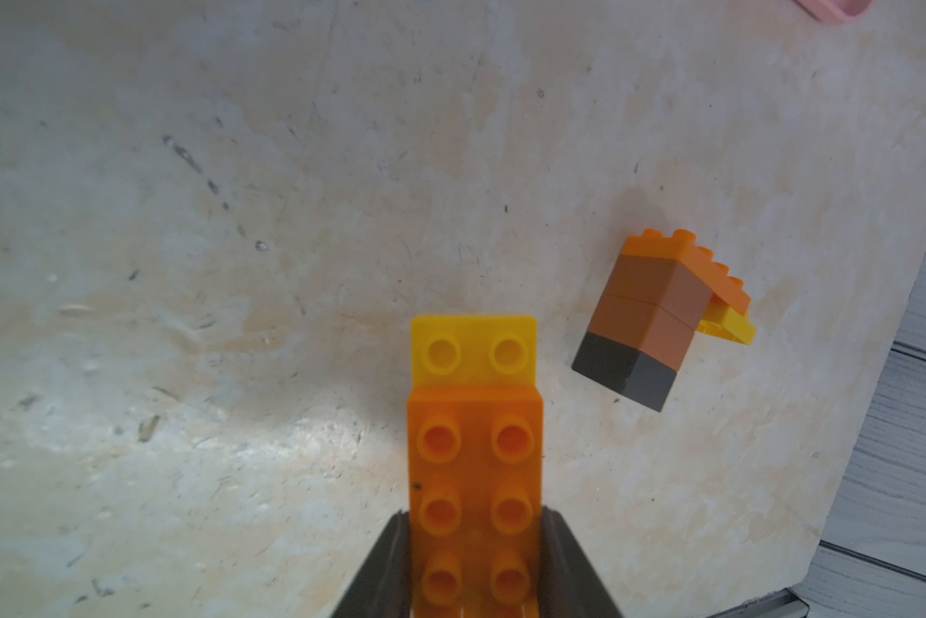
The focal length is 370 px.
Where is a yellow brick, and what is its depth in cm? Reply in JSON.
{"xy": [474, 349], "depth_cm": 8.2}
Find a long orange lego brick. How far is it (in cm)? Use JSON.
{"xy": [474, 474], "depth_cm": 7.8}
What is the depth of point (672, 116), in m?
0.175
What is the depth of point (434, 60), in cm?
12.4
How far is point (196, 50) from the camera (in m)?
0.097
